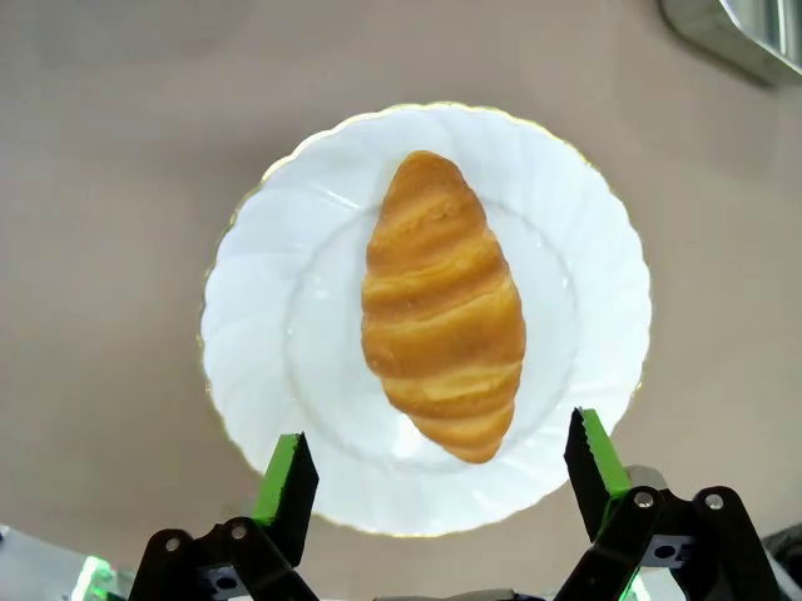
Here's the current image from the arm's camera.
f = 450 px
**Question:** 0.15 meters of clearance, enough for the bread? True or false?
**Answer:** True

**Question:** the plate vs the bread, which is further away
Reply in plain English.
**Answer:** Looking at the plate and the bread, the one further back is the plate.

